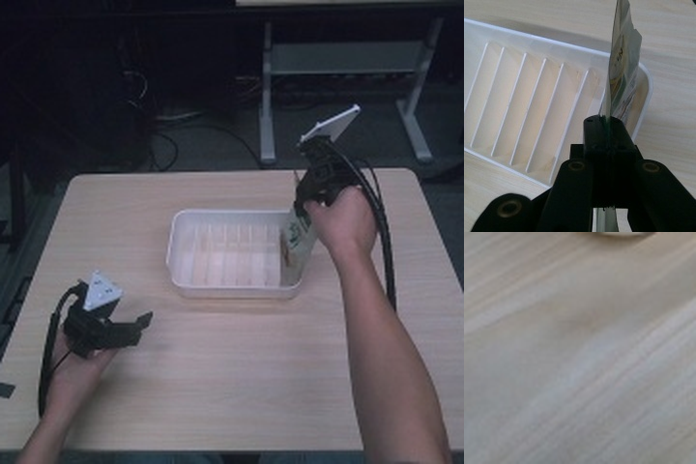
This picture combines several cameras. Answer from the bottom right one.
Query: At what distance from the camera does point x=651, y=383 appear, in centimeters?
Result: About 16.7 centimeters.
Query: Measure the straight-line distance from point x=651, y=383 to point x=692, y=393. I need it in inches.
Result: About 0.5 inches.
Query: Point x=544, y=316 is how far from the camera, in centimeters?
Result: About 17.9 centimeters.
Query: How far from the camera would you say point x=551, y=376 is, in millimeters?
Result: About 167 millimeters.
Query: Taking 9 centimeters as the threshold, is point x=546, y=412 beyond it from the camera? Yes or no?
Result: Yes.
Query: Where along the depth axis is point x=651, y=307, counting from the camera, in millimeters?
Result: About 181 millimeters.
